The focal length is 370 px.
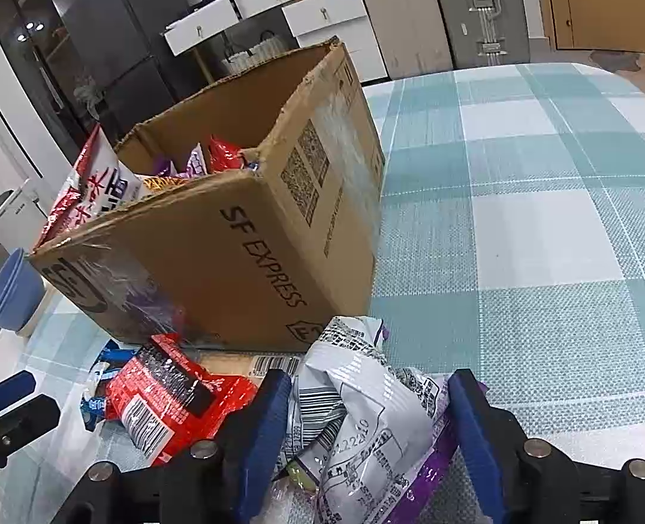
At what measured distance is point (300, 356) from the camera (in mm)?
177

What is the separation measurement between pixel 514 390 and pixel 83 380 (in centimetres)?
30.3

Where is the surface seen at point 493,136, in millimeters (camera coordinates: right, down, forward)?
(132, -102, 258)

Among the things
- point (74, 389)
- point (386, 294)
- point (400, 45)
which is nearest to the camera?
point (386, 294)

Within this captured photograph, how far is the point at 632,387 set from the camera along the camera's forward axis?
102mm

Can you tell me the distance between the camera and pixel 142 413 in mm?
133

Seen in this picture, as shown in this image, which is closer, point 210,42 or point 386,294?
point 386,294

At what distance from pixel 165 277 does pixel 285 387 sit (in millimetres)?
80

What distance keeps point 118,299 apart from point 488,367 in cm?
19.3

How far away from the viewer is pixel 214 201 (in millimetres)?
111

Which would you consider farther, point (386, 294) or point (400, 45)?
point (400, 45)

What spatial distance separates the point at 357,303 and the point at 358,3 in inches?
63.65

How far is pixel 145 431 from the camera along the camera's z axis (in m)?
0.127

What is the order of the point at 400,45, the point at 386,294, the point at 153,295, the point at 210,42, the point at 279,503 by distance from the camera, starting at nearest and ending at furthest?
the point at 279,503 → the point at 153,295 → the point at 386,294 → the point at 400,45 → the point at 210,42

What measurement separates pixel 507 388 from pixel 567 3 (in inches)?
89.50

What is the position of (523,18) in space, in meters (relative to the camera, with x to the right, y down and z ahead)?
(0.786, -1.047, 1.119)

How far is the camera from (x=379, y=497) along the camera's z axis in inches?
3.40

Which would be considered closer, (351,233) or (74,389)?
(351,233)

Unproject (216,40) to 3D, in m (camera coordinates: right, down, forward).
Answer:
(-0.675, -1.329, 1.864)

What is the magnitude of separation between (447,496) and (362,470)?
0.161ft

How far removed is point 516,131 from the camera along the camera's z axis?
0.829 ft

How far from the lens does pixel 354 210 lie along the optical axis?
0.178 m

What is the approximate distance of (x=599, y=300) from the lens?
0.134 m
